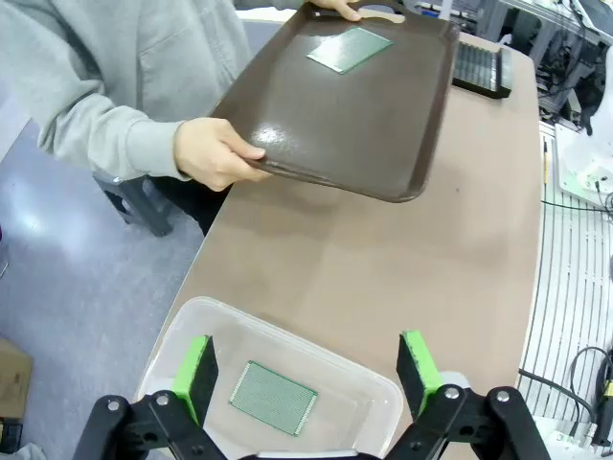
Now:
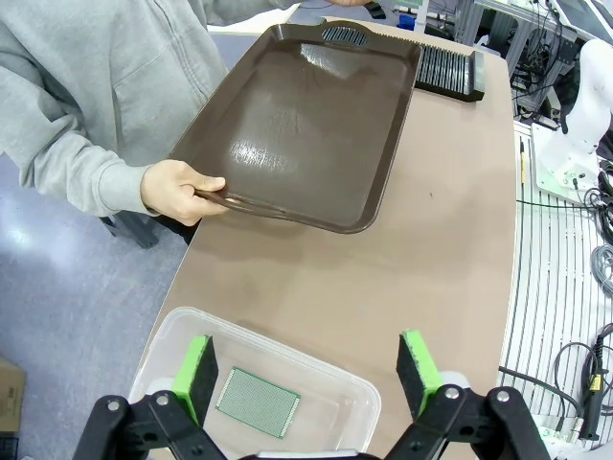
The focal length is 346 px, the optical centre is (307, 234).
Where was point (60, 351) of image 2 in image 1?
[69, 337]
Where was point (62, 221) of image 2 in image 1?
[75, 208]
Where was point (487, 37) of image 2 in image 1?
[509, 37]
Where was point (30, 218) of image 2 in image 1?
[42, 204]
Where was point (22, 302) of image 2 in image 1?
[32, 287]
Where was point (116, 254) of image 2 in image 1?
[129, 242]
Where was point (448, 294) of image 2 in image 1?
[472, 293]
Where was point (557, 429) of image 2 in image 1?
[571, 434]
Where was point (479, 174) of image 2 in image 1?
[505, 172]
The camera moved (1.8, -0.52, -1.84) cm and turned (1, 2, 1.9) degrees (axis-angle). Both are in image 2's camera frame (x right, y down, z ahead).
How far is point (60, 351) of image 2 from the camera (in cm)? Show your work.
In image 1: (69, 337)
Lens distortion: too large to triangulate
Depth by eye ≈ 132.3 cm
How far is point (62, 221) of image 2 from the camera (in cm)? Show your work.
In image 1: (75, 208)
Lens distortion: too large to triangulate
Depth by eye ≈ 163.2 cm
